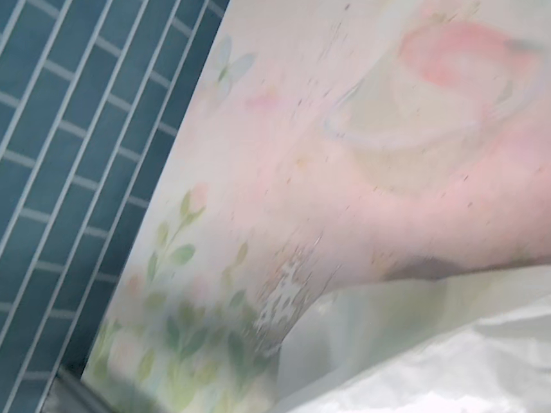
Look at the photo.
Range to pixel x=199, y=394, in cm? 57.0 centimeters
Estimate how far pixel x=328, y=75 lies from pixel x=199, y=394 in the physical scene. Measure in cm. 40.9 centimeters
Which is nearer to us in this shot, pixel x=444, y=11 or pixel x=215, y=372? Pixel x=444, y=11
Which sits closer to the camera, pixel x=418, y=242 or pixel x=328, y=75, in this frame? Pixel x=418, y=242
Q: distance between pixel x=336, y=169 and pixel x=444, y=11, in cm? 21.5 centimeters
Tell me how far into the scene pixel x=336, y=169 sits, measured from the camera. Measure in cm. 52.7 centimeters
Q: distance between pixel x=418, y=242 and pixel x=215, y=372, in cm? 29.9 centimeters
